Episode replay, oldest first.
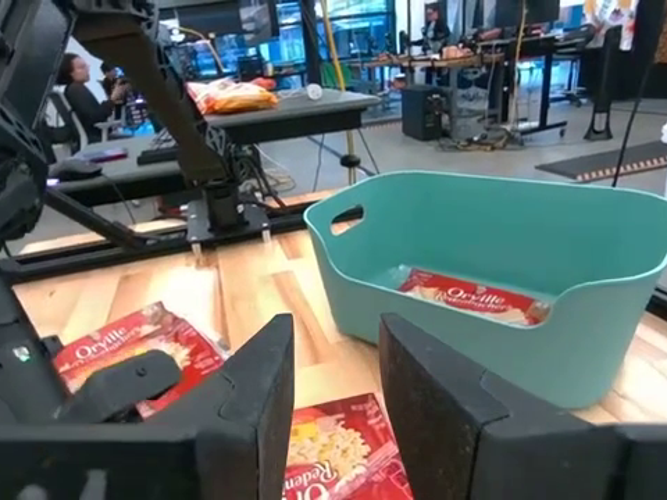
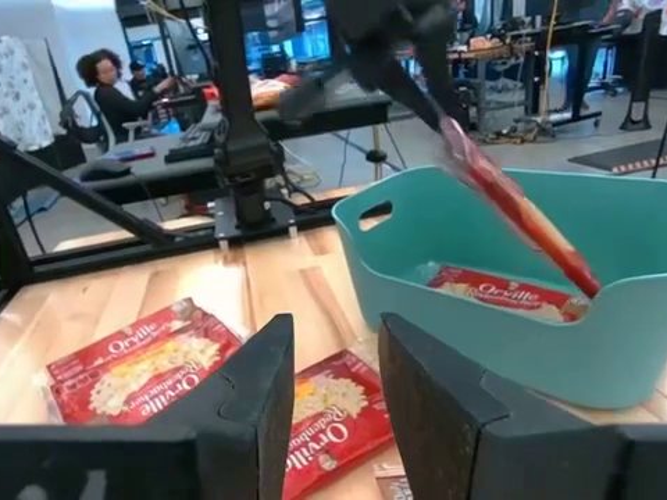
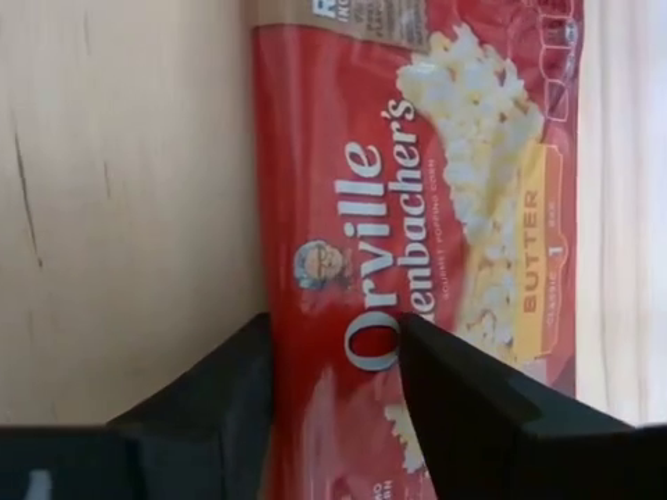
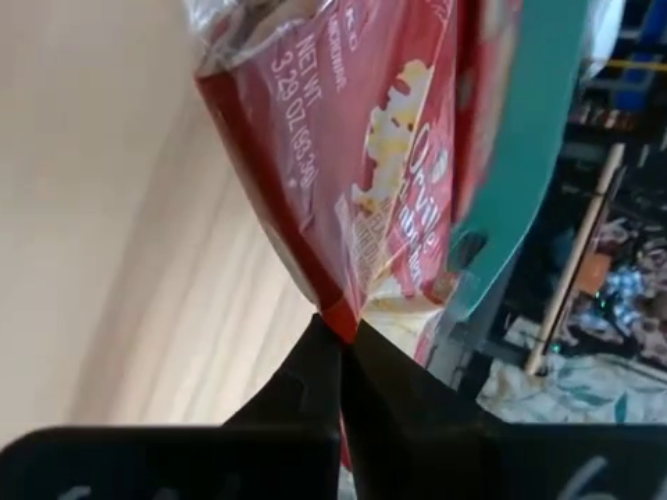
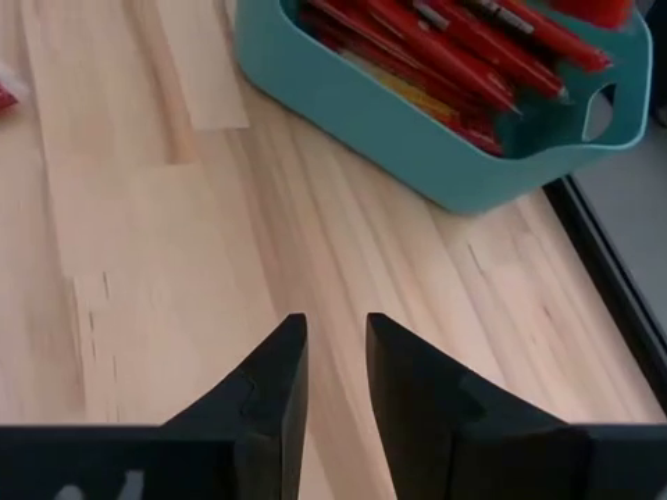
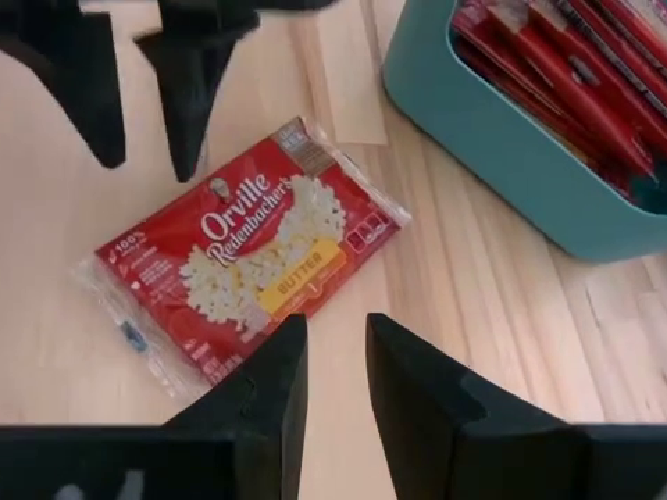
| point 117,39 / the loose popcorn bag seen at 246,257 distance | 7.3 inches |
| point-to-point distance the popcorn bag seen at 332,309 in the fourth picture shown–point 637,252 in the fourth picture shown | 146.3 inches |
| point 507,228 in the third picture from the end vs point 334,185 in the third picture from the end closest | Point 334,185 in the third picture from the end |
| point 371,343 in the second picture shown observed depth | 16.7 inches |
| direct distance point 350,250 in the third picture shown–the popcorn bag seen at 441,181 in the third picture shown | 1.2 inches |
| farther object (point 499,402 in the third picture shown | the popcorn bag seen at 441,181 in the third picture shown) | The popcorn bag seen at 441,181 in the third picture shown |
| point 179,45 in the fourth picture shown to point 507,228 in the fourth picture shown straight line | 11.5 inches |
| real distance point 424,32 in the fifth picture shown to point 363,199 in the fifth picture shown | 4.7 inches |
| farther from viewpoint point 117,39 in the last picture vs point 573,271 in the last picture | Point 573,271 in the last picture |
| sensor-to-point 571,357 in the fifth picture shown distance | 13.6 inches |
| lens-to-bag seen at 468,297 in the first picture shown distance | 17.5 inches |
